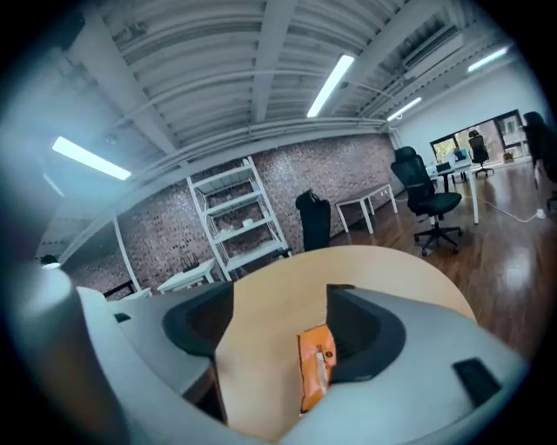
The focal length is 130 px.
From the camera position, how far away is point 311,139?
113.36 inches

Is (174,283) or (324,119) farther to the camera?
(324,119)

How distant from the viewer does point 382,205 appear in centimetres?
346.5

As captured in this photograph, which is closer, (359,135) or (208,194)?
(208,194)

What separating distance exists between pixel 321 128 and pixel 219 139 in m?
2.446

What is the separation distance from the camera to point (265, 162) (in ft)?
8.654

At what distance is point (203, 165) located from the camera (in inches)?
90.29

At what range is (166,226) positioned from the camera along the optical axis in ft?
6.895

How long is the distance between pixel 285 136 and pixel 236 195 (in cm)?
177.1

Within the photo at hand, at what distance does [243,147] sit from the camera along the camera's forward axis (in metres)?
2.495

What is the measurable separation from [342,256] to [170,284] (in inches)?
82.42

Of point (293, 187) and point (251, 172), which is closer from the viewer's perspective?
point (251, 172)

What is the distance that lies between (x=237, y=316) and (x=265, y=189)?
239.1 cm

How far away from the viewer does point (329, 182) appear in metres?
2.973

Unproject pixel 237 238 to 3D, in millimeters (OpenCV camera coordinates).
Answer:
(-799, 358, 2430)

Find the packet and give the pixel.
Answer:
[313,369]

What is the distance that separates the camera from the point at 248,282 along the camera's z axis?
0.729 meters

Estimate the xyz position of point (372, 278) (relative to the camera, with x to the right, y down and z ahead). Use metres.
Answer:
(0.304, 0.191, 0.352)
